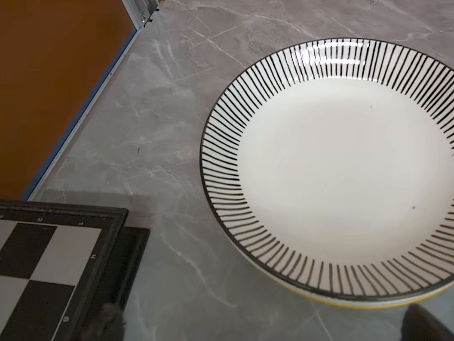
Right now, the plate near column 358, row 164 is 152 millimeters from the gripper tips.
